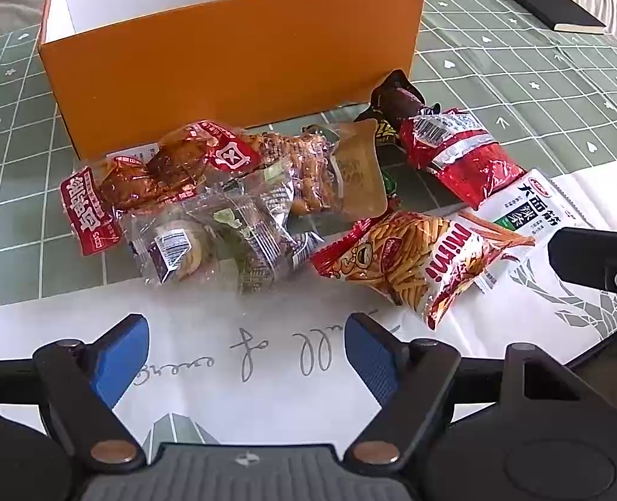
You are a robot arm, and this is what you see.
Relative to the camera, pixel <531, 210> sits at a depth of 30.9 cm.
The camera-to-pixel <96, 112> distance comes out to 27.8 cm.
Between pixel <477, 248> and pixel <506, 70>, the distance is 31.0 cm.
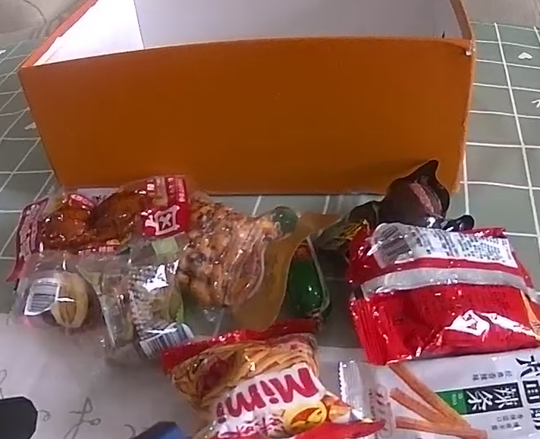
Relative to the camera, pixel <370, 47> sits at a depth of 31.0 cm.
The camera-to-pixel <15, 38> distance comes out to 80.2 cm.
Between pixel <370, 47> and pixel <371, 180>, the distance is 9.8 cm.
